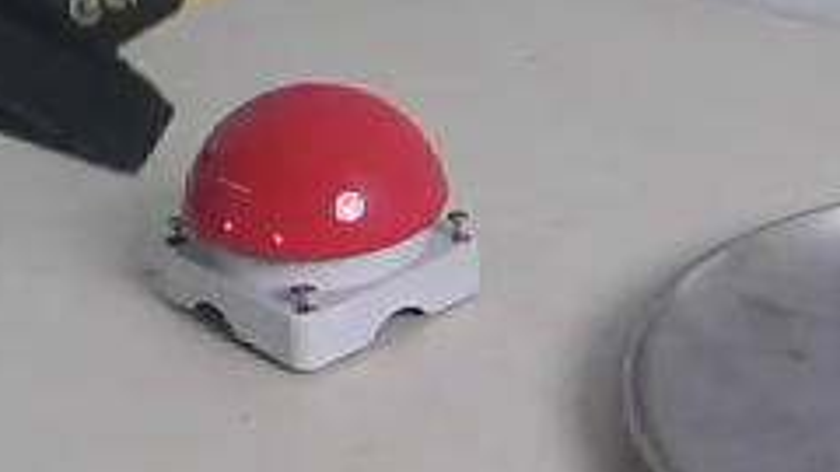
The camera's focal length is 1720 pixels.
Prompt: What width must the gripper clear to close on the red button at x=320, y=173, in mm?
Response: That'd be about 84 millimeters.

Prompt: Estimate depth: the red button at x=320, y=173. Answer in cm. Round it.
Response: I'd say 56 centimeters.

